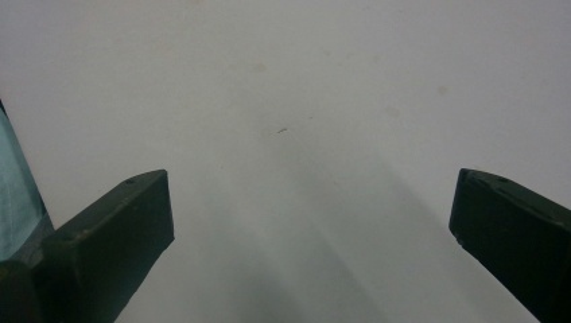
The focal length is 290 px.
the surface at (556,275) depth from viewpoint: 6.3 cm.
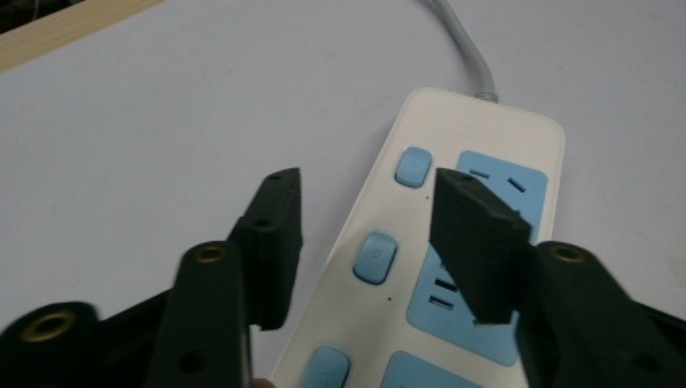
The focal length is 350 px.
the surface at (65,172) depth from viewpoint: 18.8 cm.
